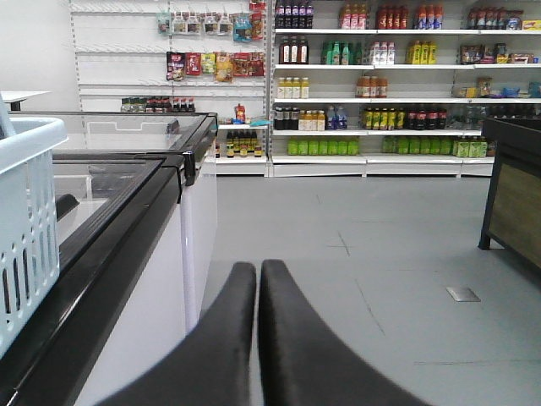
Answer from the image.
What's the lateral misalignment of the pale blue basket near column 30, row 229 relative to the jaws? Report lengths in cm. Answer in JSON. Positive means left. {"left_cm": 17}
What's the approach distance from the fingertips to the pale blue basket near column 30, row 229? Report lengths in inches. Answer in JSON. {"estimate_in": 8}
